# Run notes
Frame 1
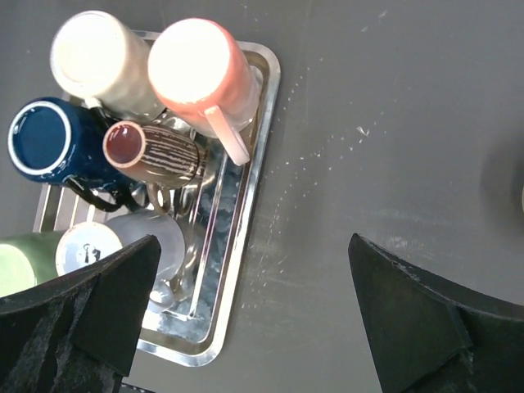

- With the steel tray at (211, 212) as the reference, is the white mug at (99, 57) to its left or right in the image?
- left
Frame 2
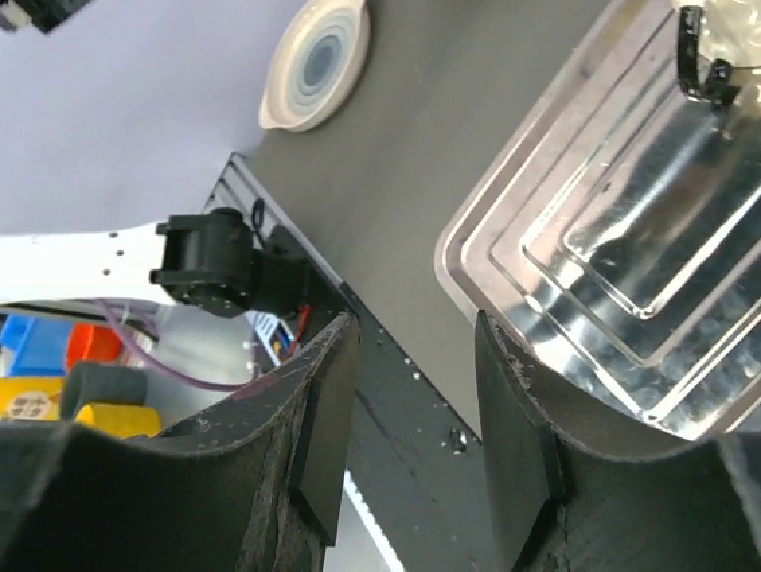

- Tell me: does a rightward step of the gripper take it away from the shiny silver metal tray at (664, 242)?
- no
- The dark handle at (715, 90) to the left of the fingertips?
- no
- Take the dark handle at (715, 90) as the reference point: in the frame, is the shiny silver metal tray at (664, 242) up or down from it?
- down
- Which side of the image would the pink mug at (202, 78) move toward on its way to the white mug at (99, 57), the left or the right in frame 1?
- left
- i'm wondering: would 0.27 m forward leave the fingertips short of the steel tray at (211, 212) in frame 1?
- no
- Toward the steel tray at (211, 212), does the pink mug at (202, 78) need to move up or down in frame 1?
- down
